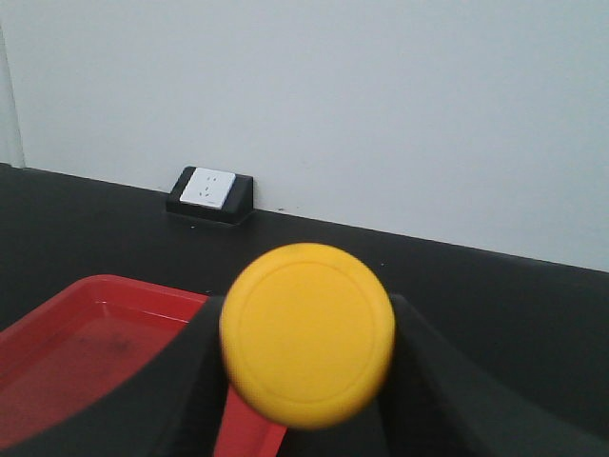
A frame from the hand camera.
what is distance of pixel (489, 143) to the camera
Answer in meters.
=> Approximately 0.780 meters.
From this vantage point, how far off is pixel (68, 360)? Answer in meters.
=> The depth is 0.522 meters.
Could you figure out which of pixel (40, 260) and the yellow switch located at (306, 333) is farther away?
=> The more distant is pixel (40, 260).
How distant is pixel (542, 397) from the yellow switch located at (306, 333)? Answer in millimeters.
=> Somewhere around 527 millimeters.
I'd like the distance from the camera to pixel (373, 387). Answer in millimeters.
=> I'd say 97 millimeters.
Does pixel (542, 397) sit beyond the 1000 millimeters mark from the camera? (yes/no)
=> No
